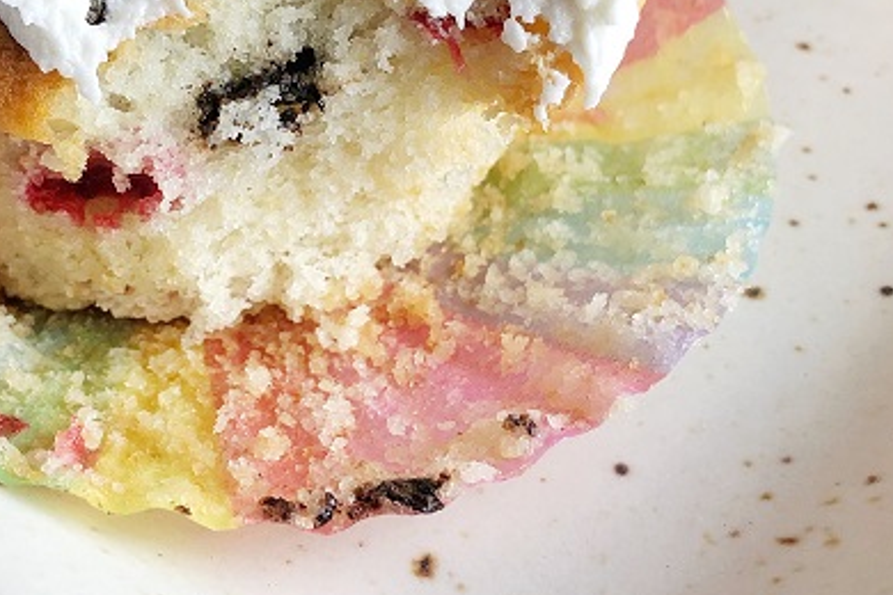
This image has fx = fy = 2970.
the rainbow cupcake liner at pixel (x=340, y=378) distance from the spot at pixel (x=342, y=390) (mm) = 2
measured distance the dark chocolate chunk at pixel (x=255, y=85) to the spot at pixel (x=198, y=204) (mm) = 12
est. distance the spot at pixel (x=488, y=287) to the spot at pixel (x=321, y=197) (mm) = 19
